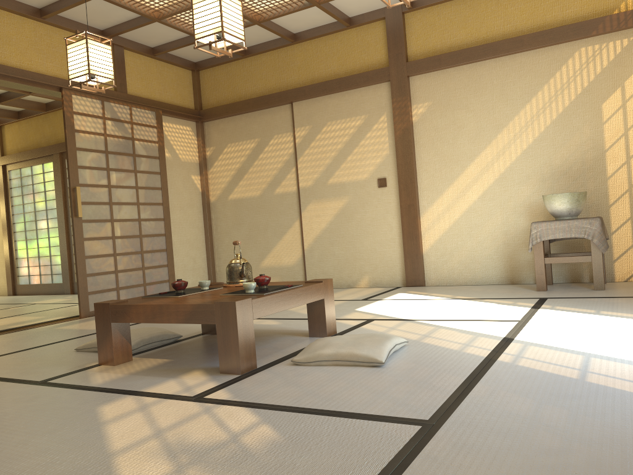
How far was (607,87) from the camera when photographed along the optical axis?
4931 mm

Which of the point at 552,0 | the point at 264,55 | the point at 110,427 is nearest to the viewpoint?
the point at 110,427

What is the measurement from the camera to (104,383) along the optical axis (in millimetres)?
2653

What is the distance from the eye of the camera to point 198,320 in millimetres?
2715

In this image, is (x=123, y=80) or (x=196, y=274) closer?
(x=123, y=80)

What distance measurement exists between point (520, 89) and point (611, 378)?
12.6 ft

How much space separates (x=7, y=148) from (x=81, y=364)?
7.64 meters

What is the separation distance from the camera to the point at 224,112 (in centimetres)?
695

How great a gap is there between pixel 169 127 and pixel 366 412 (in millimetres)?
5581

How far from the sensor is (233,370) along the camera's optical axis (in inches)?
103

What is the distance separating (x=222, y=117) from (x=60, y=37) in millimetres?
2106

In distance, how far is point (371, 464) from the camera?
149 centimetres

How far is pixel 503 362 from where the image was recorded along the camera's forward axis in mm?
2447

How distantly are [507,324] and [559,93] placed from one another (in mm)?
2827

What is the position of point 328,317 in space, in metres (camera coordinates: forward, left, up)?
(3.39, -0.07, -0.49)

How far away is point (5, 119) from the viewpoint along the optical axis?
9174 millimetres

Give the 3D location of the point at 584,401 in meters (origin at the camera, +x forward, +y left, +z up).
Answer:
(1.86, -0.91, -0.56)

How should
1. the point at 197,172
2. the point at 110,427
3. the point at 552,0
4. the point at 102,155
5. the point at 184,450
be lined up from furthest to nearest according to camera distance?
the point at 197,172 → the point at 102,155 → the point at 552,0 → the point at 110,427 → the point at 184,450

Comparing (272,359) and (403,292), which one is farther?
(403,292)

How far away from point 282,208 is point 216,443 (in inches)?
199

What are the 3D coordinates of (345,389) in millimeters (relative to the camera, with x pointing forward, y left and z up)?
(2227, -117, -617)

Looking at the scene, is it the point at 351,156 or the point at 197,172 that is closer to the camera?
the point at 351,156

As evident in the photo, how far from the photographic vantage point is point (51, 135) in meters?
8.72
